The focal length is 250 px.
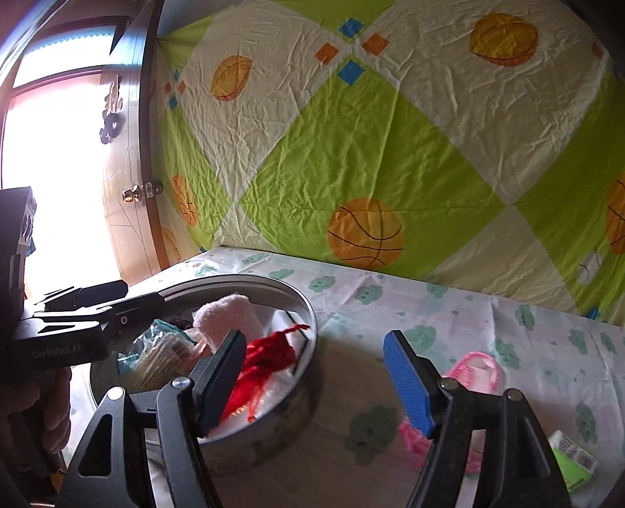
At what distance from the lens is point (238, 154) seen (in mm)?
506

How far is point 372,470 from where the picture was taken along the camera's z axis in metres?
0.134

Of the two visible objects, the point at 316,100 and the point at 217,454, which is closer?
the point at 217,454

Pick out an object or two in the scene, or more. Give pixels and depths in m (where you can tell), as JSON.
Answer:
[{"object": "cloud-print cloth", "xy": [390, 306], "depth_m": 0.367}, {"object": "fluffy pink sock", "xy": [228, 314], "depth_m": 0.253}, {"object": "green drink carton", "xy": [571, 461]}, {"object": "round metal tin", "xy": [306, 314], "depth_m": 0.252}]

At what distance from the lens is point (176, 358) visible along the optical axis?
0.720 feet

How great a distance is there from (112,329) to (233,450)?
0.369ft

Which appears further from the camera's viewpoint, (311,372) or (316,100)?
(316,100)

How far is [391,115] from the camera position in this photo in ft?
1.073

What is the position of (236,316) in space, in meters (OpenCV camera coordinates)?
(-0.085, 0.069, 0.258)

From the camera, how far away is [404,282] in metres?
0.426

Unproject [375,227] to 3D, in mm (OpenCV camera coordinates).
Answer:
(110, -47, 418)

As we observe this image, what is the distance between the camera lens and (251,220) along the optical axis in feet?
1.849

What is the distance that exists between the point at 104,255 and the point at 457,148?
2.072m

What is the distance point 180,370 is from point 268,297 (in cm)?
16.0

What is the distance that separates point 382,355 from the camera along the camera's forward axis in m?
0.267

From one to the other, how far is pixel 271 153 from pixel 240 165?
0.098 meters

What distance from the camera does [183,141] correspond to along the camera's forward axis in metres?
0.586

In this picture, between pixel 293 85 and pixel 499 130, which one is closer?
pixel 499 130
